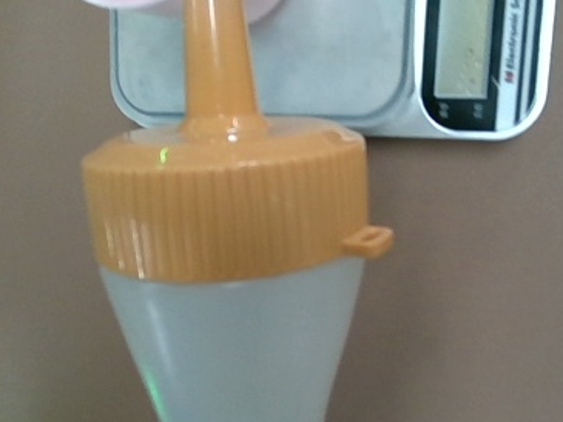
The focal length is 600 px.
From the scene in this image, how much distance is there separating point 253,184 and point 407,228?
21.5 centimetres

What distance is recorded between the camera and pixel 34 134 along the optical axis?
1.192 feet

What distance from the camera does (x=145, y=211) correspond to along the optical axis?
0.09m

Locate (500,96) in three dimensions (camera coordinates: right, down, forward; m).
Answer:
(0.093, -0.049, 0.252)

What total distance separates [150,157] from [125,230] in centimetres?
1.2

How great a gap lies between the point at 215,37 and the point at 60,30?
0.28 metres

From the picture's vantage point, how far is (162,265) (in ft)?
0.29

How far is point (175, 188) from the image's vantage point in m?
0.09

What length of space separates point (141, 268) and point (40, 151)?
30.1 cm

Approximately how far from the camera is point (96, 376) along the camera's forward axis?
36.6 centimetres

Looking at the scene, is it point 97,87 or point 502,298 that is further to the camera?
point 97,87

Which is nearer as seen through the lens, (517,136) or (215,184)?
(215,184)

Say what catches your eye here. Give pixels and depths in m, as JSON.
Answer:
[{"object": "sauce bottle", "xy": [238, 375], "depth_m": 0.097}]

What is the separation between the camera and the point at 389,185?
293 mm

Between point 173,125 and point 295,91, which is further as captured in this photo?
point 295,91

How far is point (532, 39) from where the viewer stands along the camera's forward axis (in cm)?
24.5

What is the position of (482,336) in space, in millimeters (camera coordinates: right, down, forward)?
(98, 61, 284)

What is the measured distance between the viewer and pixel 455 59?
0.842 feet
